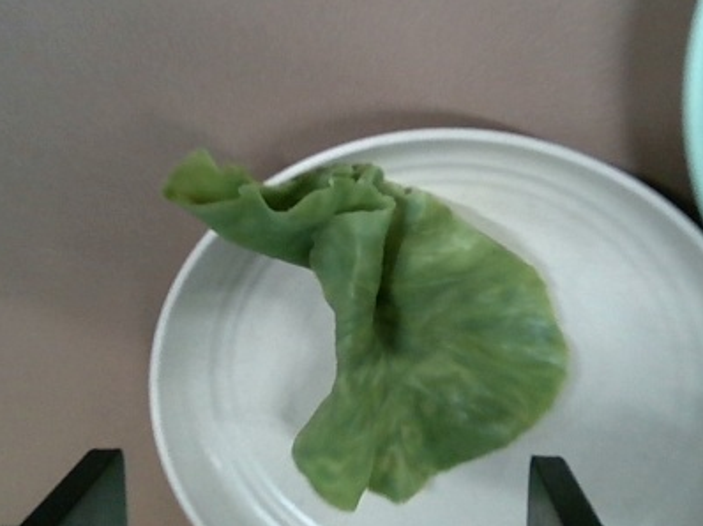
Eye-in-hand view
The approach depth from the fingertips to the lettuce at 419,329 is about 2.3 inches.
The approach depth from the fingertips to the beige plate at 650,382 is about 2.2 inches.
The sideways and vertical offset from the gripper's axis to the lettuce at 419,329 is 1.0 inches right and 1.0 inches up.
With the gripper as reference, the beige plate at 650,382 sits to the right.
